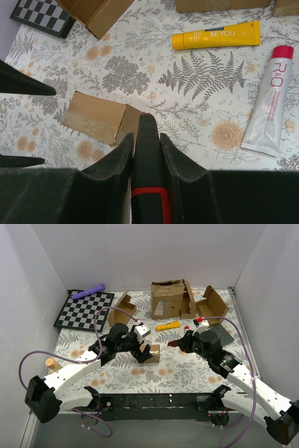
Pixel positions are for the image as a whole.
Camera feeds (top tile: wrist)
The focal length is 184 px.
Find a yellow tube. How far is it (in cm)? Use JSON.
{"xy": [215, 35], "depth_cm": 31.8}
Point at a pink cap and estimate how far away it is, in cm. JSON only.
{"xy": [283, 52], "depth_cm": 26.4}
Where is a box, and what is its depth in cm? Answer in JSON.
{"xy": [95, 116], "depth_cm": 27.7}
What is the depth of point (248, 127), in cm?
27.9
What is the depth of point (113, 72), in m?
0.417
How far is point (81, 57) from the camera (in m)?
0.472
